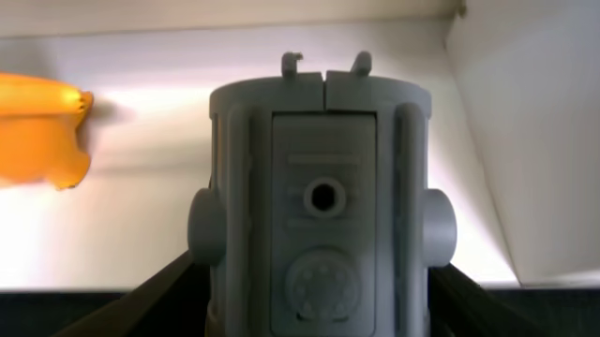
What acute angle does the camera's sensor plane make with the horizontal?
26 degrees
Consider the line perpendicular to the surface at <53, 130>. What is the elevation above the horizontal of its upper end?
8 degrees
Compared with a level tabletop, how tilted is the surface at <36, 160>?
90 degrees
